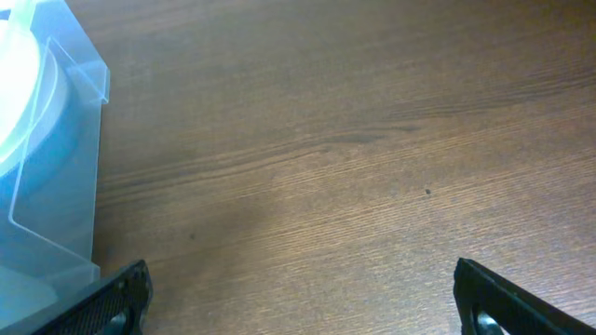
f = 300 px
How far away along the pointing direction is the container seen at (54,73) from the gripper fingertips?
Approximately 216mm
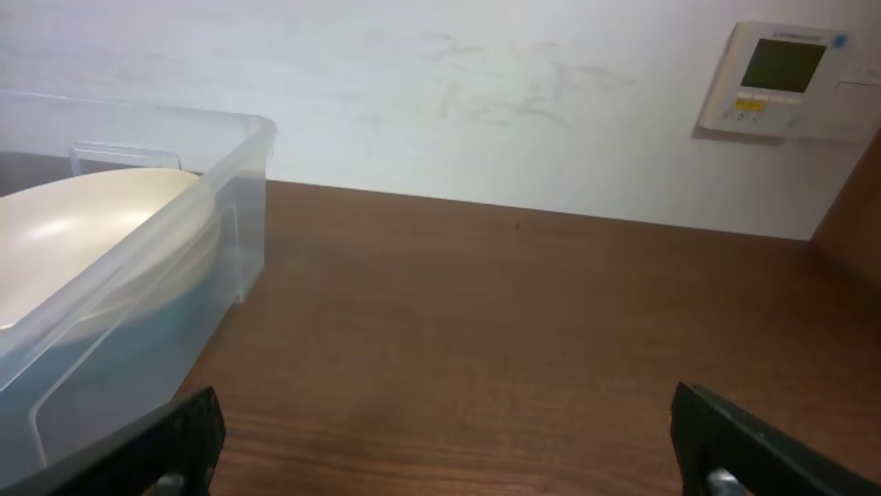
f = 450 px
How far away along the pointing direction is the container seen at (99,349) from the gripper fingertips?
Approximately 94mm
